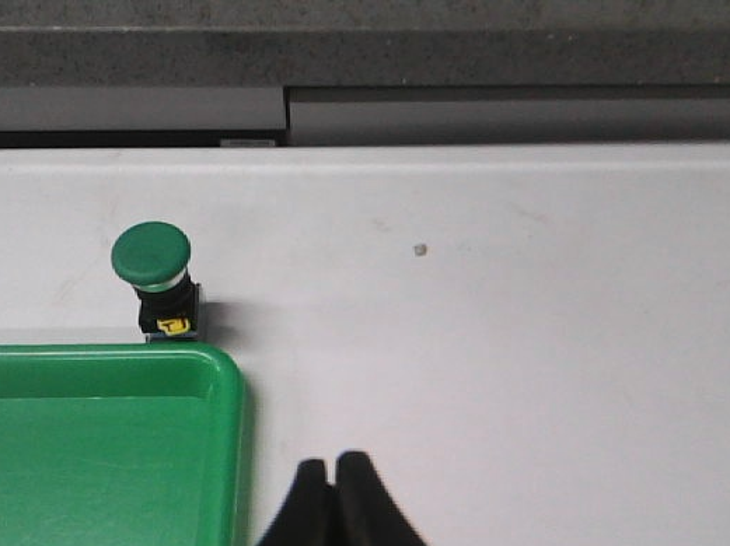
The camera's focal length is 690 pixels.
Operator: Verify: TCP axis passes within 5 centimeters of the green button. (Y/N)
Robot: N
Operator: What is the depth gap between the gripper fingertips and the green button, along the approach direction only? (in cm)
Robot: 22.8 centimeters
